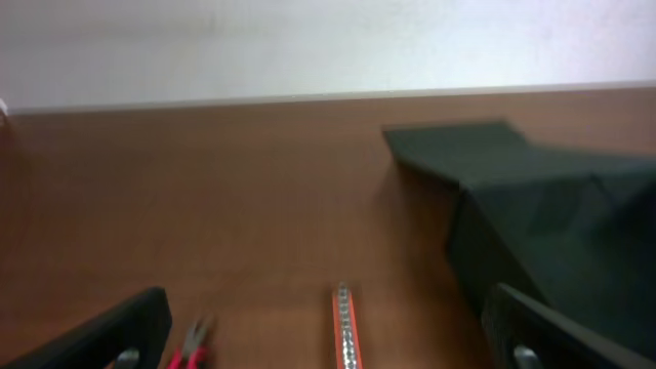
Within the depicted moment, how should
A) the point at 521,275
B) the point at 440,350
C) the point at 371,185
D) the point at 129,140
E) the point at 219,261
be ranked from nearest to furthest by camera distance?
the point at 521,275
the point at 440,350
the point at 219,261
the point at 371,185
the point at 129,140

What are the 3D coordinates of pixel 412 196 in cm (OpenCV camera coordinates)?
(9.8, 1.3, 39.2)

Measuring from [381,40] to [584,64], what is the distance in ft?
1.247

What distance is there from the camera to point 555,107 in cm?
56.9

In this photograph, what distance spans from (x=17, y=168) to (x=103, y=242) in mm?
245

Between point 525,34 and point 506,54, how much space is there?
0.040 m

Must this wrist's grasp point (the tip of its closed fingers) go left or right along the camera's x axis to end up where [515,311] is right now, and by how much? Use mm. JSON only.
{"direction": "right", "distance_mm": 46}

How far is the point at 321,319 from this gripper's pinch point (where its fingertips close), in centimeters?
19.3

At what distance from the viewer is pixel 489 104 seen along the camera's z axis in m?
0.583

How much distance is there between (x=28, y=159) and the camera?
481 millimetres

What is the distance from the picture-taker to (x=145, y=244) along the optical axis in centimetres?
34.2

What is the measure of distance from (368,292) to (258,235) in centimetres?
12.9

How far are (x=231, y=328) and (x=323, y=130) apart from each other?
1.088 feet

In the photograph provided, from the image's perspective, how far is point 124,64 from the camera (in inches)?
22.15

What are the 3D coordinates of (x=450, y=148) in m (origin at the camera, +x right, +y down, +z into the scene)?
(0.173, -0.053, 0.473)

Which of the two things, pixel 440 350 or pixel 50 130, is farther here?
pixel 50 130

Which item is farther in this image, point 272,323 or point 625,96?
point 625,96

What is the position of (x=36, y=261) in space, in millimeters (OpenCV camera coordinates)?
(-291, 76, 327)

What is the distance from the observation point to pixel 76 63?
558mm

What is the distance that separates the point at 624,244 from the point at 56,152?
28.67 inches

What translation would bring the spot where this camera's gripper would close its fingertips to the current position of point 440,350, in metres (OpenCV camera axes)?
(0.085, 0.091, 0.155)

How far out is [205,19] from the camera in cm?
52.9

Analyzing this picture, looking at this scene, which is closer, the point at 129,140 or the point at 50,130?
the point at 129,140

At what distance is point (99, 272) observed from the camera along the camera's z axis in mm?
316

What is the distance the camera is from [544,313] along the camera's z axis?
0.239ft

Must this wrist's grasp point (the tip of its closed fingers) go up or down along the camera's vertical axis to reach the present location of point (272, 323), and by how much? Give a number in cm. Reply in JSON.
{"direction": "down", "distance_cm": 7.9}

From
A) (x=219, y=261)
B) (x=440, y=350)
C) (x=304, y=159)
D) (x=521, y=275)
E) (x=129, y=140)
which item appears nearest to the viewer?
(x=521, y=275)
